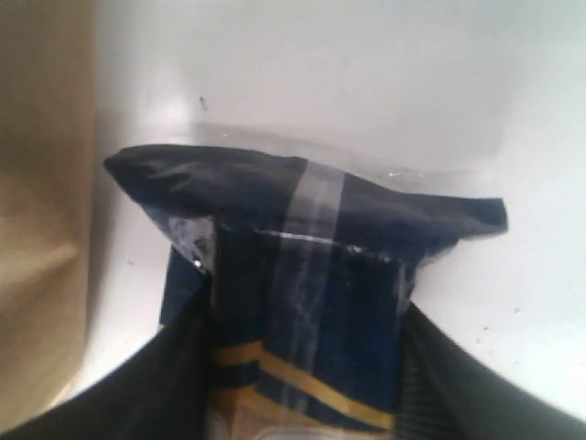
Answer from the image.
I'd like the distance from the camera to pixel <333, 22>. Use cm. A rough figure will do.

11 centimeters.

I'd like the distance from the camera to pixel <420, 158>. Use cm. A rough figure will do.

11 centimeters.

I'd like the distance from the camera to pixel <433, 319>. Use cm. A rough figure will do.

12 centimeters.

I'd like the distance from the camera to pixel <57, 384>. Use cm. A rough figure will do.

13 centimeters.

